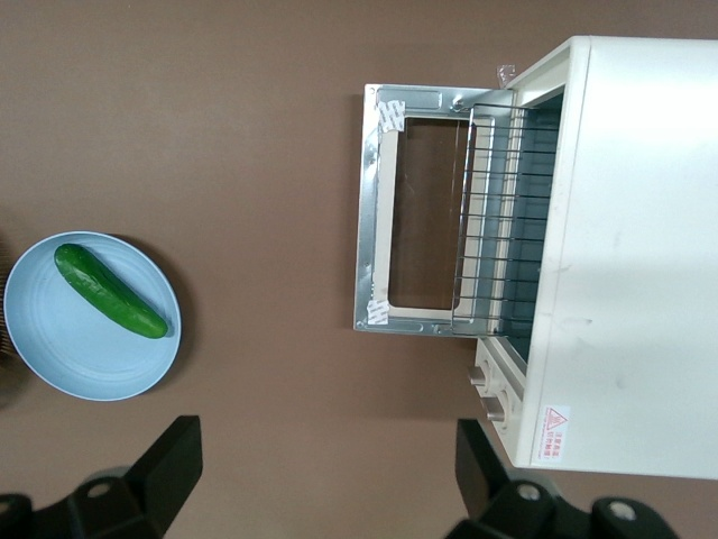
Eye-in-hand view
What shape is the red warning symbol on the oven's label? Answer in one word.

Triangle

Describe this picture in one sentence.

A green cucumber lies on a light blue plate to the left of a white toaster oven with its door open, on a brown surface, with black gripper fingers at the bottom edge.

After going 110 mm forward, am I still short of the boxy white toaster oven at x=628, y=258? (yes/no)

Yes.

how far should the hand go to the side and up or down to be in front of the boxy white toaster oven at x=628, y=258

The gripper is lined up with the boxy white toaster oven at x=628, y=258 once it moves 218 mm to the right and 38 mm up.

